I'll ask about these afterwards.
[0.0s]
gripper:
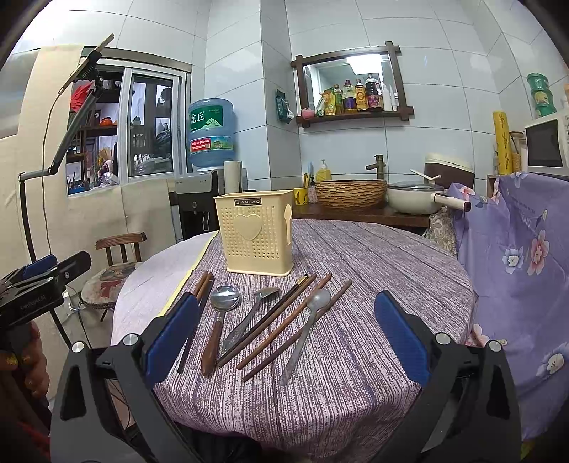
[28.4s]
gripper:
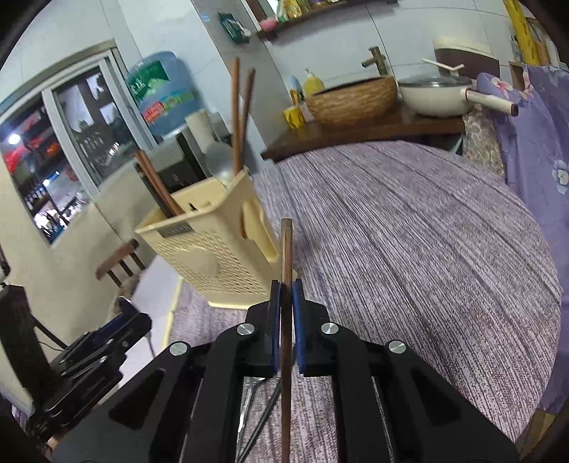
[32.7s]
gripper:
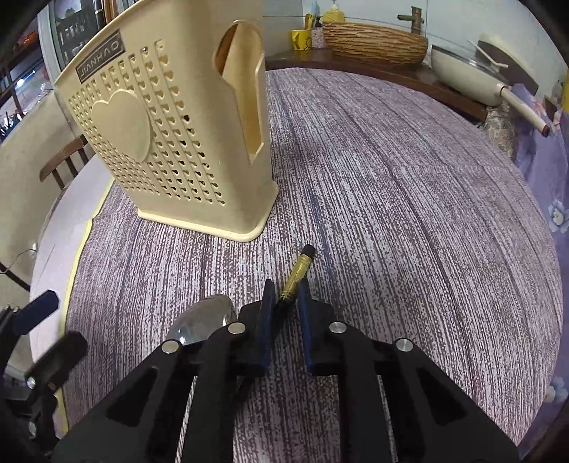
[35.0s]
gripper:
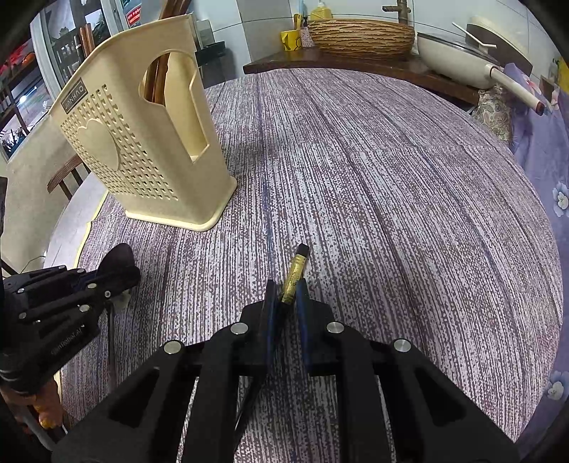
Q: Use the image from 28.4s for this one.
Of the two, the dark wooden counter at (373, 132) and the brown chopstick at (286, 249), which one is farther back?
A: the dark wooden counter
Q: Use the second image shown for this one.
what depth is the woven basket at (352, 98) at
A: 60.0 cm
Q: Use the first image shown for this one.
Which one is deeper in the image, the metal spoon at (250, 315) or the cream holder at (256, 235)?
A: the cream holder
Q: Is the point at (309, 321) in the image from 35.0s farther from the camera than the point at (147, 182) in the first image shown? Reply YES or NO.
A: NO
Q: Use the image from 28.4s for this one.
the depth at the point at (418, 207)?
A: 28.0 cm
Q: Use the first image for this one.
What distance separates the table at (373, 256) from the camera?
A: 46.2 cm
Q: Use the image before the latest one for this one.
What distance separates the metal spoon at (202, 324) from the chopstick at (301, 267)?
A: 6.9 cm
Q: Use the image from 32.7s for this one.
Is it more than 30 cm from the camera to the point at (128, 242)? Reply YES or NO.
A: NO
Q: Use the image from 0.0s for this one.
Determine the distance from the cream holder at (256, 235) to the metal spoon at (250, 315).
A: 15.6 cm
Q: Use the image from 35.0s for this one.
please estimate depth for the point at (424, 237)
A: 13.5 cm
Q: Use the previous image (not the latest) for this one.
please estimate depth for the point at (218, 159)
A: 9.7 cm
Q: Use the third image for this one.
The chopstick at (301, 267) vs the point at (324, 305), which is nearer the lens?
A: the point at (324, 305)
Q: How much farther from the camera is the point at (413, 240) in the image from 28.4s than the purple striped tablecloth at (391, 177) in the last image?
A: 7.1 cm
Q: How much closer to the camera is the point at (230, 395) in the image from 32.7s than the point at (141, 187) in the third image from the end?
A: 84.6 cm
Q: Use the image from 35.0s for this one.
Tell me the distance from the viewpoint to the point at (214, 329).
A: 12.0 cm
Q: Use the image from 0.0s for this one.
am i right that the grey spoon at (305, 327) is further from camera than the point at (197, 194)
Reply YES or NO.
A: NO
